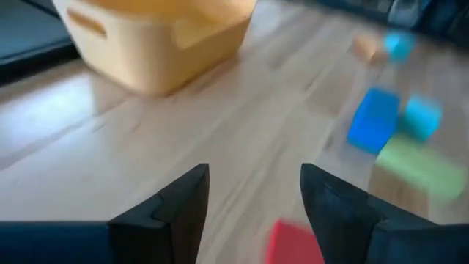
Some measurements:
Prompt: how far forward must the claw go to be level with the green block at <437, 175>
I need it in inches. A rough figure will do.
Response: 3

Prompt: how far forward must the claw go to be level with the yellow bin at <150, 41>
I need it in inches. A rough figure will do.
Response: 4

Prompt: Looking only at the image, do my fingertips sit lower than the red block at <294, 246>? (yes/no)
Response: no

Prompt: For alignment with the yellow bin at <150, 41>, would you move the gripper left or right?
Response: left

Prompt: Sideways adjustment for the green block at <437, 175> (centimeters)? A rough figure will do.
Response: 15 right

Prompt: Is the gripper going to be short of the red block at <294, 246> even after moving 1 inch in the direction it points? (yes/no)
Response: no

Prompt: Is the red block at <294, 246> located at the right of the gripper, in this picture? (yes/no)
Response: yes

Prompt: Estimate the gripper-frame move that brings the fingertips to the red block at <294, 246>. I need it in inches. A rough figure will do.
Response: 1 right, then 2 down, then 1 forward

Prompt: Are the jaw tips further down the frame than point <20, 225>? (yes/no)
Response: no

